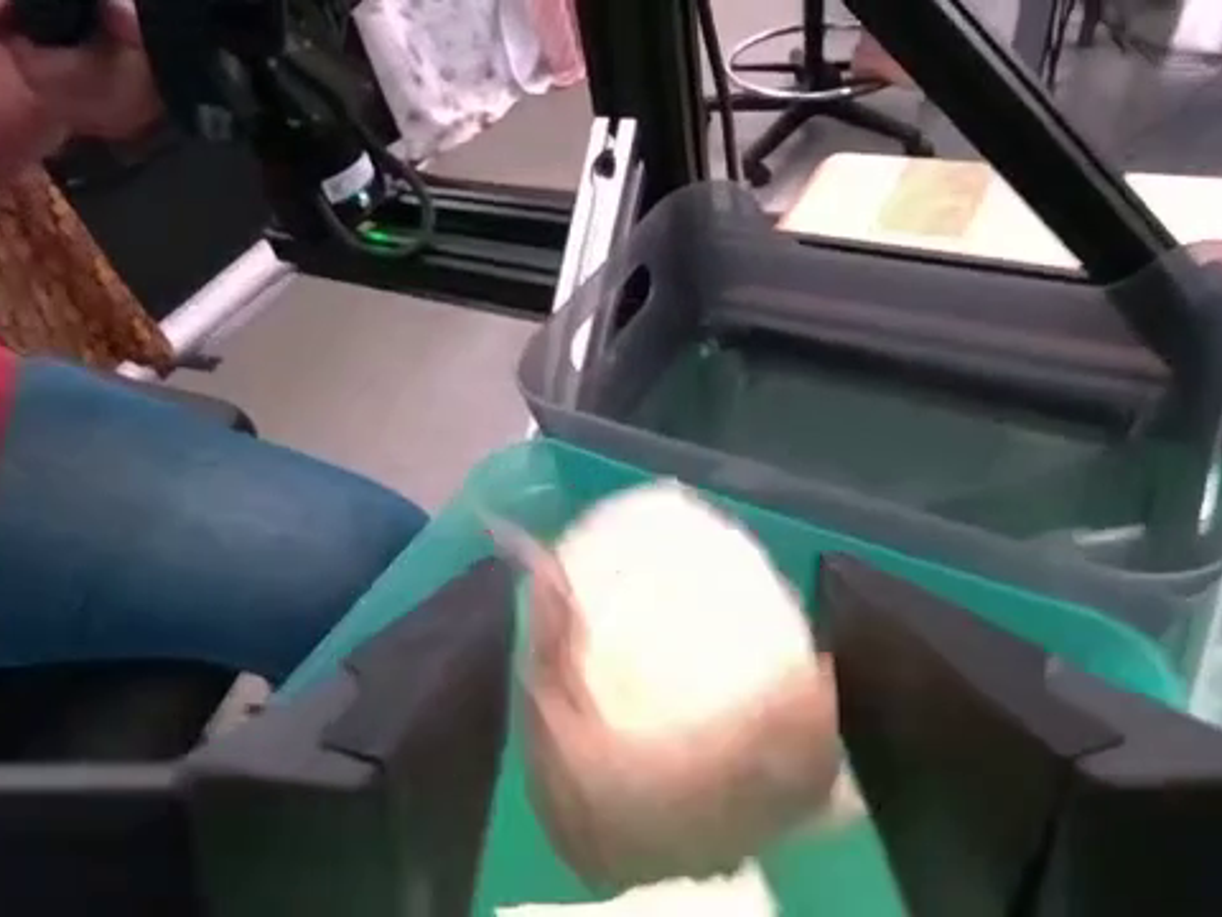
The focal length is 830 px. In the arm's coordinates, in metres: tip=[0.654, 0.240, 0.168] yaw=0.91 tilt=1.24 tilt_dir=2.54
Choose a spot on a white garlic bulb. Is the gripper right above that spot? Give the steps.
White garlic bulb: pixel (665, 676)
Going straight down, the gripper lands at: (653, 600)
Gap right in the picture ~ 0.001 m
Gap up in the picture ~ -0.014 m
Picture right, in the arm's axes = (cos(yaw), sin(yaw)) = (cos(0.91), sin(0.91)) = (0.614, 0.790)
Picture up, in the arm's axes = (-sin(yaw), cos(yaw)) = (-0.790, 0.614)
Move = gap right * picture right + gap up * picture up = 0.001 * (0.614, 0.790) + (-0.014) * (-0.790, 0.614) = (0.012, -0.008) m
Goal = tip + move = (0.654, 0.240) + (0.012, -0.008) = (0.666, 0.232) m
Distance to move = sqrt(0.012**2 + (-0.008)**2) = 0.014 m
Lined up (within 0.02 m)? 0.014 < 0.02, so yes
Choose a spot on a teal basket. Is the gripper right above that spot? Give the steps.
Teal basket: pixel (1085, 643)
Going straight down, the gripper lands at: (653, 600)
Gap right in the picture ~ 0.095 m
Gap up in the picture ~ 0.047 m, after correcting for the viewing angle (in raw pixels, the point is below the landing spot)
Picture right, in the arm's axes = (cos(yaw), sin(yaw)) = (cos(0.91), sin(0.91)) = (0.614, 0.790)
Picture up, in the arm's axes = (-sin(yaw), cos(yaw)) = (-0.790, 0.614)
Move = gap right * picture right + gap up * picture up = 0.095 * (0.614, 0.790) + 0.047 * (-0.790, 0.614) = (0.021, 0.104) m
Goal = tip + move = (0.654, 0.240) + (0.021, 0.104) = (0.675, 0.344) m
Distance to move = sqrt(0.021**2 + 0.104**2) = 0.106 m
Lined up (within 0.02 m)? 0.106 >= 0.02, so no
